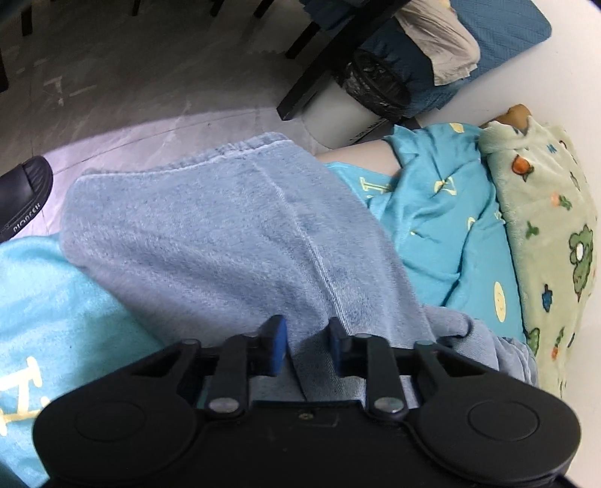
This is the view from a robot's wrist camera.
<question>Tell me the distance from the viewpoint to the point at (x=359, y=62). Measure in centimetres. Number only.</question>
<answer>64.2</answer>
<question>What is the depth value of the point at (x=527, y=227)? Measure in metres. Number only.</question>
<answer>0.450</answer>
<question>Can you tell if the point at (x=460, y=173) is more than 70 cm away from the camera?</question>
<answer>No.</answer>
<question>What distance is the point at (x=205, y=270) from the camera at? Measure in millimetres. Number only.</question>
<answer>145</answer>
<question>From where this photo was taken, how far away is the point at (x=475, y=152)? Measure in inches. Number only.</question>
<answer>19.1</answer>
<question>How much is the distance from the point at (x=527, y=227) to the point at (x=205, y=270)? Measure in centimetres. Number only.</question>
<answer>60.5</answer>
